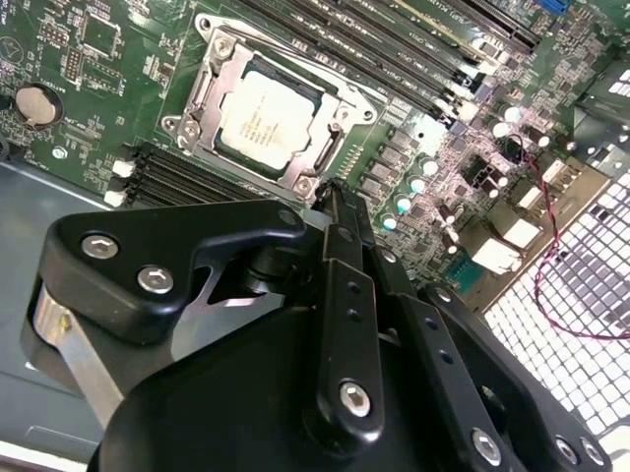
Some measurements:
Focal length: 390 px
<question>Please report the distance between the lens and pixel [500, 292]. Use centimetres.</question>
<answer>I'd say 23.0 centimetres.</answer>
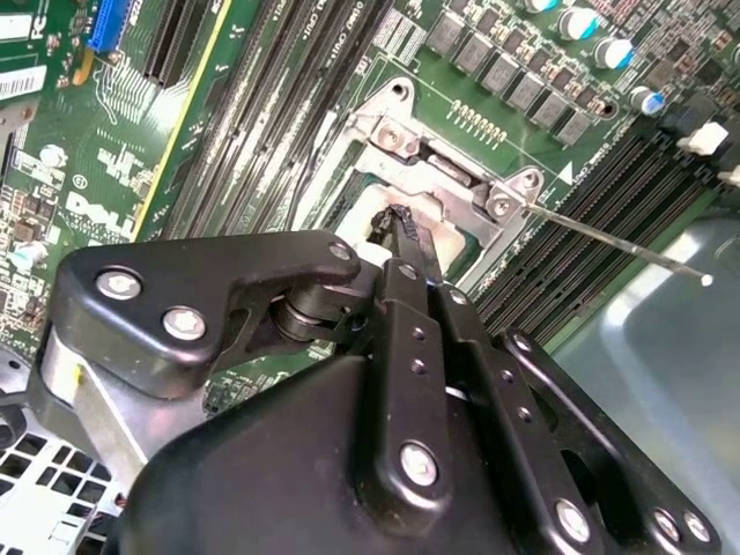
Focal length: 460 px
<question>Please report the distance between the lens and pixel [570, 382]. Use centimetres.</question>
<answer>I'd say 11.6 centimetres.</answer>
